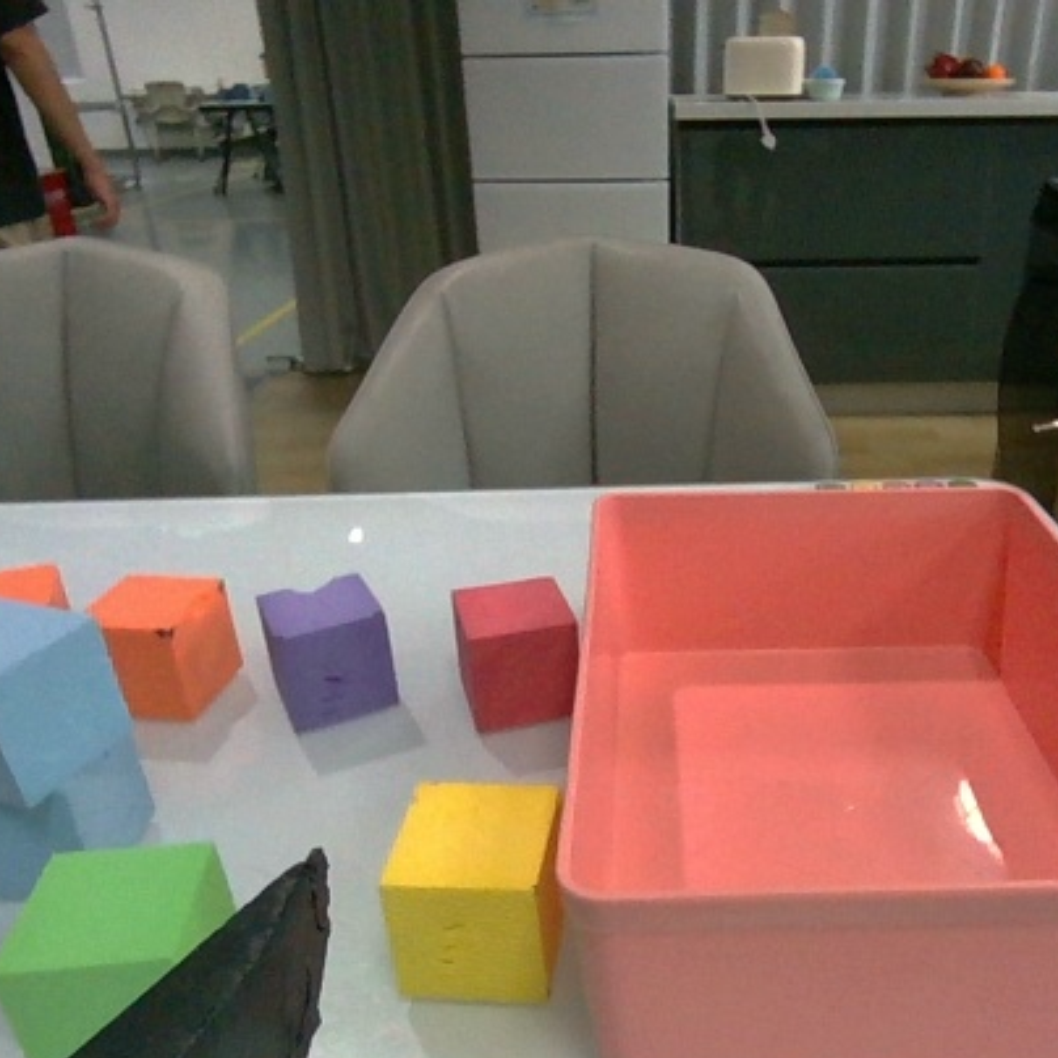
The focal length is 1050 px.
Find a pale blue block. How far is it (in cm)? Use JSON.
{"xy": [103, 810], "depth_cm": 46.8}
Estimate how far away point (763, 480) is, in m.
1.002
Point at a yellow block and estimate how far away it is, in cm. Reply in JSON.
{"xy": [470, 902], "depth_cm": 38.4}
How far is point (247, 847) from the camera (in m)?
0.500
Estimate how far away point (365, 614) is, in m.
0.568
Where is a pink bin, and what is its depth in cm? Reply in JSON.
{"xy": [902, 792], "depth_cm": 52.7}
